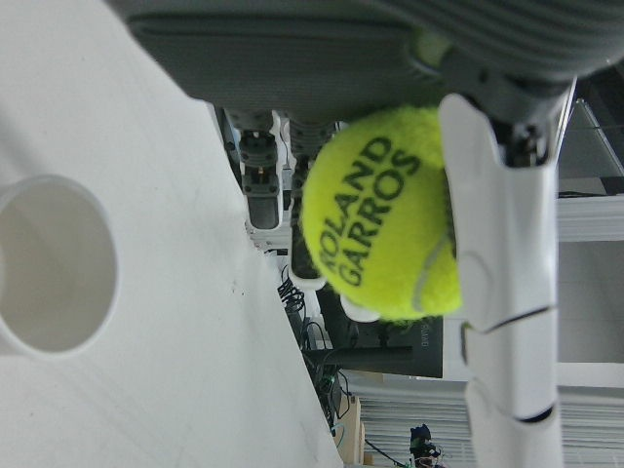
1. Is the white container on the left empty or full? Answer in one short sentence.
It looks empty.
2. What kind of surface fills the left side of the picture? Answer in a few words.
A plain white tabletop
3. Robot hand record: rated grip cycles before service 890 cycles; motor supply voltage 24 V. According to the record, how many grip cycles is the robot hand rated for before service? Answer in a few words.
890 cycles
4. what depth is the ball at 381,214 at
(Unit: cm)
10.0 cm.
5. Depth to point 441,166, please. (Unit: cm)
9.5 cm.
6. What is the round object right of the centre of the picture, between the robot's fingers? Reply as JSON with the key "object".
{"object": "tennis ball"}
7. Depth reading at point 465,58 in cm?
6.8 cm.
